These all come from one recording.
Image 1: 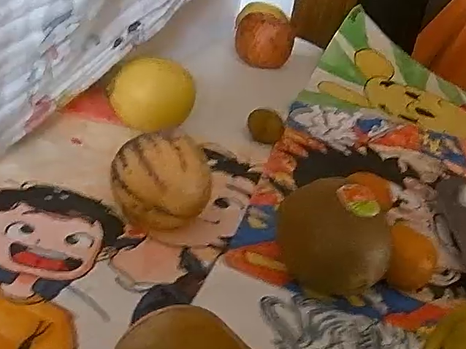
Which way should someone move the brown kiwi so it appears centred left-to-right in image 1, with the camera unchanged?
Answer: Left.
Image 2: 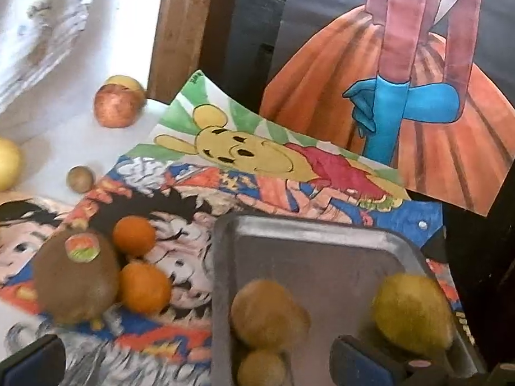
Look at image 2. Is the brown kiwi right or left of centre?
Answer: Left.
